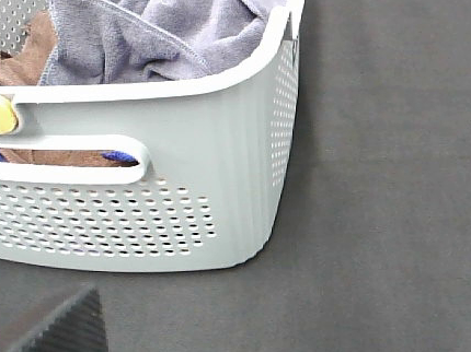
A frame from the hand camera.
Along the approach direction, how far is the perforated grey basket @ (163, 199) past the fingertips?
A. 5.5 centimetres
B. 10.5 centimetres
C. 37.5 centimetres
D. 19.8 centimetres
D
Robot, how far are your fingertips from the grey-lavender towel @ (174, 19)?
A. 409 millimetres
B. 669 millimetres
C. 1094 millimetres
A
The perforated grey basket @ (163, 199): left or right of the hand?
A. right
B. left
B
